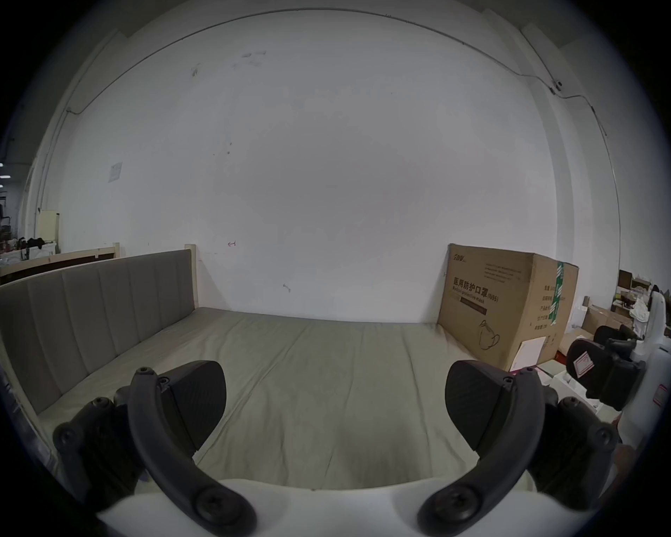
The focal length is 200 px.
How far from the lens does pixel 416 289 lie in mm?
1112

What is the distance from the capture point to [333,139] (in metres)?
0.969

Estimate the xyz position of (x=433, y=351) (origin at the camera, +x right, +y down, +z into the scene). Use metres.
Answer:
(0.442, 0.372, 0.780)

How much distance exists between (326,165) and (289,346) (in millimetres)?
922

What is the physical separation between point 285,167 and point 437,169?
88.8 centimetres

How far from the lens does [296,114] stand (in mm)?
934

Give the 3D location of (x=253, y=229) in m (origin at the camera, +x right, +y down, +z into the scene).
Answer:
(-0.449, -0.213, 1.025)

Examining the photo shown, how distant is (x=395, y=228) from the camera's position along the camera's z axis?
41.62 inches

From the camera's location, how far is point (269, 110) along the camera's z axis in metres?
0.920

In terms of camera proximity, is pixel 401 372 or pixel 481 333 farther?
pixel 481 333

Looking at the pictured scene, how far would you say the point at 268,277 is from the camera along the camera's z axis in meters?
1.066

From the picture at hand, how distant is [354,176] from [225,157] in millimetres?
773

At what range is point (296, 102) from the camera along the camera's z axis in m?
0.919

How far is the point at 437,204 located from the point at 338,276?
725 mm

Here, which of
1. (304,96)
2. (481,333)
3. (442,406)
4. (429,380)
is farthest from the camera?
(304,96)

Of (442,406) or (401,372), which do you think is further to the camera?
(401,372)

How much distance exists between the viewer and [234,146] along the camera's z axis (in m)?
0.944

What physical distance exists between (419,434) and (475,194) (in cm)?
132.3

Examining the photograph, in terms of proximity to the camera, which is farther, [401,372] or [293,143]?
[293,143]

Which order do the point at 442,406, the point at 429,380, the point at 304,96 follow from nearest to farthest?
1. the point at 442,406
2. the point at 429,380
3. the point at 304,96

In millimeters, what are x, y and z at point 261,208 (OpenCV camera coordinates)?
(-401, -326, 1011)

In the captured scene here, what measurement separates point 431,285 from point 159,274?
1.468m

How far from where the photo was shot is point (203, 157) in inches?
36.94
